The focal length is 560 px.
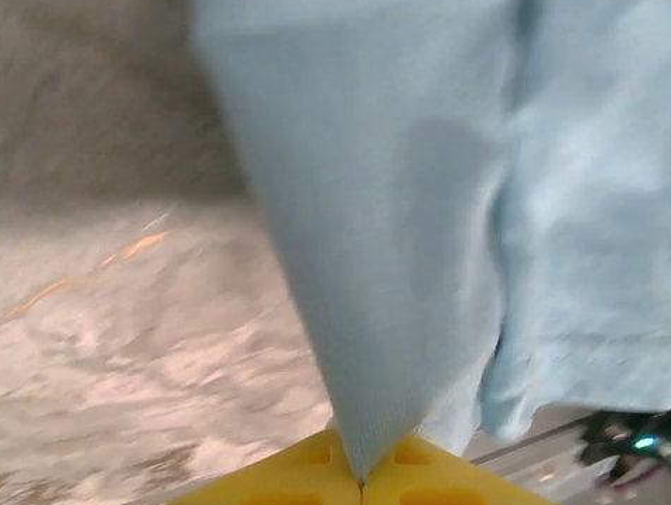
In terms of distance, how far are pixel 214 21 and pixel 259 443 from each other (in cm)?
12.8

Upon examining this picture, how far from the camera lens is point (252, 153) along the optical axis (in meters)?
0.11

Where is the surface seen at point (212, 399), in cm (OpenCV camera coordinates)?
(-3.4, 4.1, 15.6)

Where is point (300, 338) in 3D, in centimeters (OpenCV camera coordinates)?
(-1.0, 2.5, 16.1)

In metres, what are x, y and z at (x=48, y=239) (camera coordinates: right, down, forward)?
(-0.056, -0.002, 0.110)

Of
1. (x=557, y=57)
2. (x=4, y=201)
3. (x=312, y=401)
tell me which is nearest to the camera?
(x=4, y=201)

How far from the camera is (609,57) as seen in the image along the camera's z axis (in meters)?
0.15

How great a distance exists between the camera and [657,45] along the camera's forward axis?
15.2 centimetres

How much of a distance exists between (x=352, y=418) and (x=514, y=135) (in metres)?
0.10

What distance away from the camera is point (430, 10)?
0.12 metres

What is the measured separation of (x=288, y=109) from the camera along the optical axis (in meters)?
0.11

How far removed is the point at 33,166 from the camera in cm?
10.2

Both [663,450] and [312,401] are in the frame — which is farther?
[663,450]

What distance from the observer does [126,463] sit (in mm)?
153

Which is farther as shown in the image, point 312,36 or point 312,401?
point 312,401

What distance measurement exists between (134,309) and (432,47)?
9.1cm

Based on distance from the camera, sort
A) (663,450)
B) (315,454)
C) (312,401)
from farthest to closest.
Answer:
(663,450) > (312,401) > (315,454)

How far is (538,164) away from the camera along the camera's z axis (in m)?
0.16

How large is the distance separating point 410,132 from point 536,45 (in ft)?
0.14

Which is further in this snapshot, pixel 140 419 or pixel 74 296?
pixel 140 419

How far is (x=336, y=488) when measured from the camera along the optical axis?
0.230ft

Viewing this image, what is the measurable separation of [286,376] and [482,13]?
0.368 ft

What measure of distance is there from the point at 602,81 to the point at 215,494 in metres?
0.14
